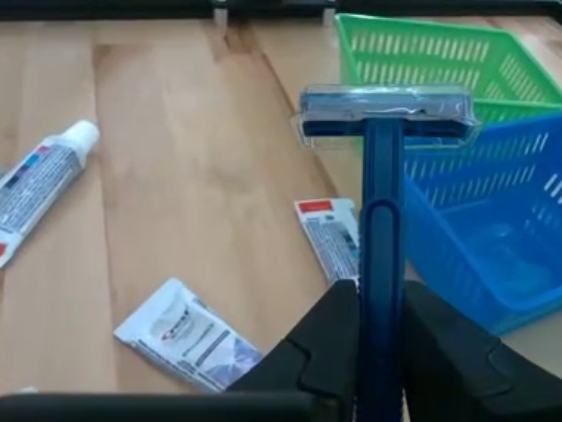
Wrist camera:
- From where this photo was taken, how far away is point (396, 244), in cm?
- 9.7cm
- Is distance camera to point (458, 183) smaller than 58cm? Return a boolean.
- True
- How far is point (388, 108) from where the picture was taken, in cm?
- 10.9cm
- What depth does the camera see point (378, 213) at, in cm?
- 9.9cm
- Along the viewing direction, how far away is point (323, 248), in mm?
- 260mm
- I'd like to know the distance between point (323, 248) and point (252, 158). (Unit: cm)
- 9.5cm
